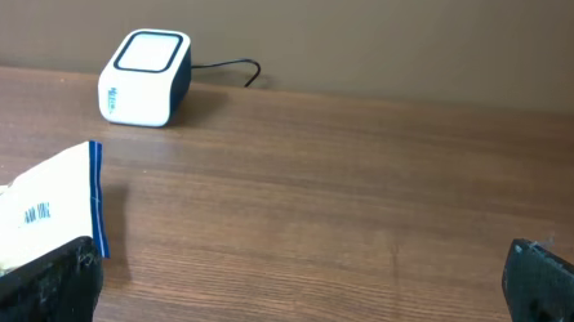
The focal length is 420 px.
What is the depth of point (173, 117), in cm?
53.3
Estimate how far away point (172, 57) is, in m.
0.52
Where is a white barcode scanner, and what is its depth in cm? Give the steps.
Pixel: (147, 71)
Endpoints: (102, 72), (190, 82)
Span in the image = √((190 - 102)² + (82 - 72)²) = 89 px
Physical span ≈ 10.7 cm
Depth = focal length × physical span / span in the image = 420 × 10.7 / 89 = 50.5 cm
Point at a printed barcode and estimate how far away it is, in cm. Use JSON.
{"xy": [39, 213], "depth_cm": 30.2}
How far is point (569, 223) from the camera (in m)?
0.40
